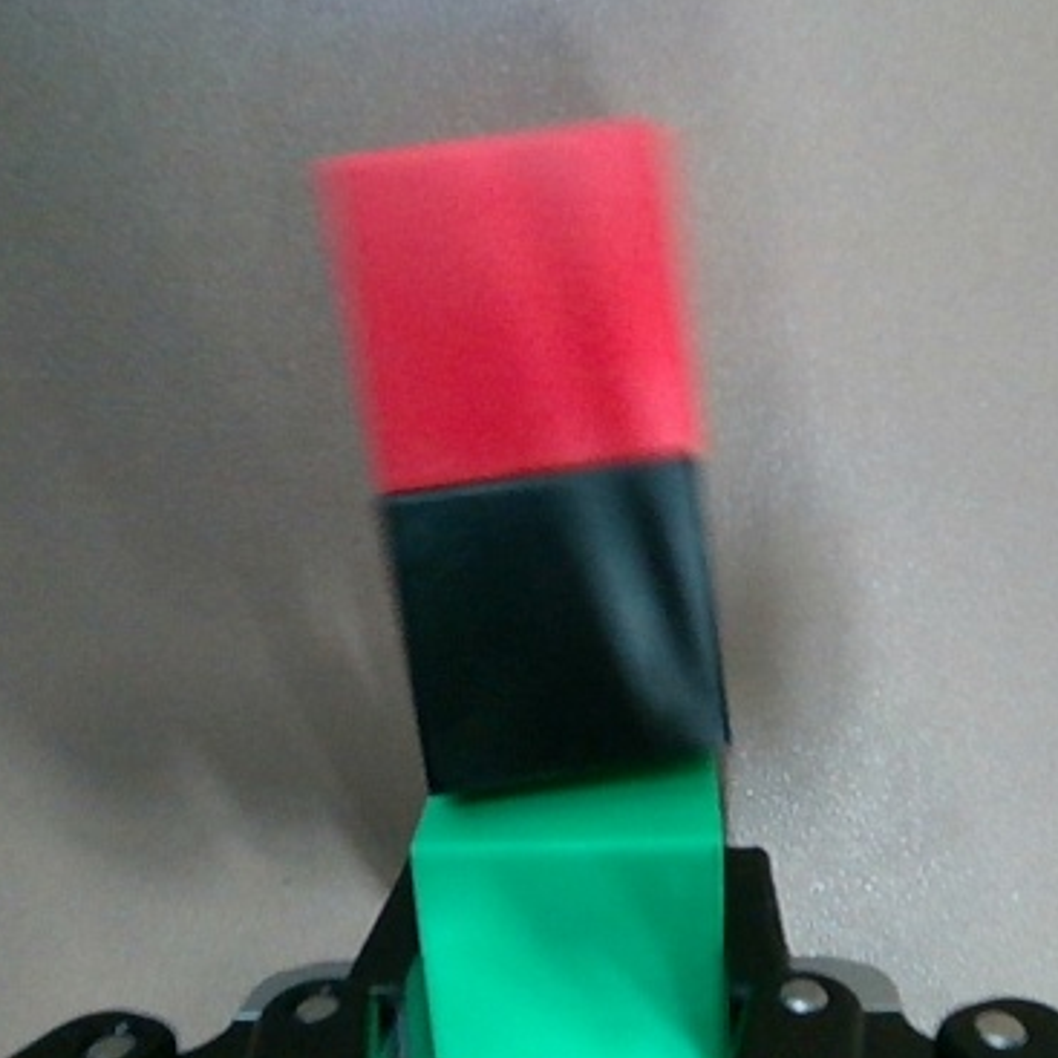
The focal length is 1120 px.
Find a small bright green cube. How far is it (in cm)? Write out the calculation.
Position in the image: (575, 898)
Opposite edges: (421, 932), (720, 922)
Size in the image = sqrt((720 - 421)**2 + (932 - 922)**2) = 299 px
True size ~ 3.3 cm
Depth = focal length * true size / size in the image = 1120 * 3.3 / 299 = 12.4 cm
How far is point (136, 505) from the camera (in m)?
0.15
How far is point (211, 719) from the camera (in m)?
0.16
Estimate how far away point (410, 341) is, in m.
0.12
